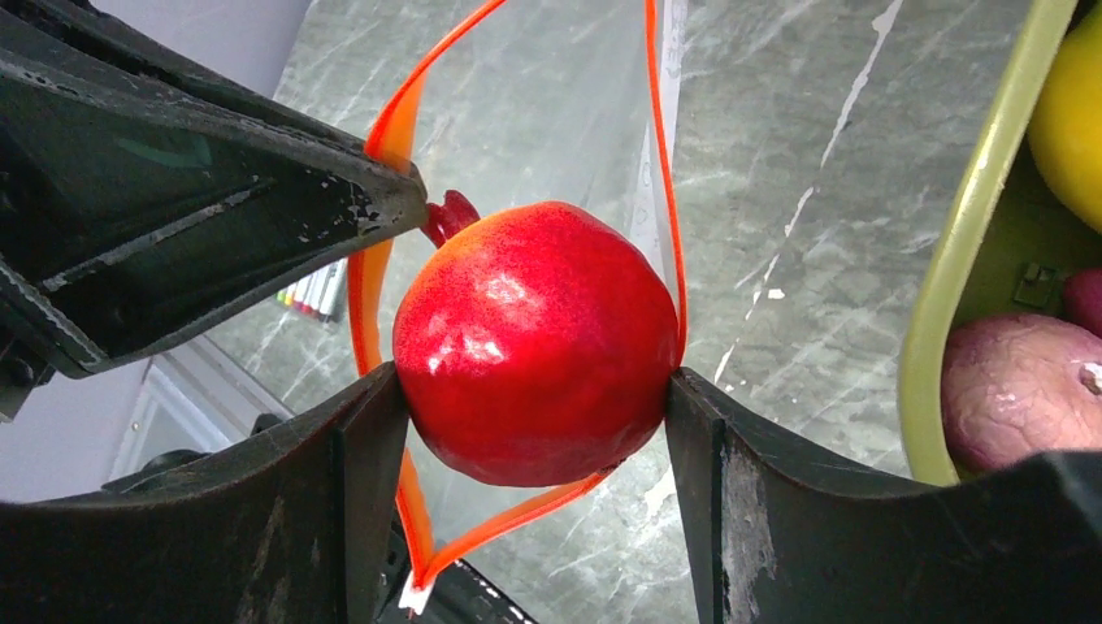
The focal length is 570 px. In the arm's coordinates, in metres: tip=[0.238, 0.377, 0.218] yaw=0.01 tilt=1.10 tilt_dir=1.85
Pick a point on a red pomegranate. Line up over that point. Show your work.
Red pomegranate: pixel (537, 317)
Going straight down, the gripper lands at: (539, 380)
Error right in the picture ≈ 0.016 m
Error up in the picture ≈ 0.012 m
Picture right, in the arm's axes = (cos(yaw), sin(yaw)) = (cos(0.01), sin(0.01)) = (1.000, 0.010)
Picture up, in the arm's axes = (-sin(yaw), cos(yaw)) = (-0.010, 1.000)
Move = error right × picture right + error up × picture up = 0.016 × (1.000, 0.010) + 0.012 × (-0.010, 1.000) = (0.016, 0.012) m
Goal = tip + move = (0.238, 0.377) + (0.016, 0.012) = (0.254, 0.389) m
Length of the move = √(0.016² + 0.012²) = 0.02000 m
Already lined up (within 0.02 m)? 0.02000 ≥ 0.02, so no
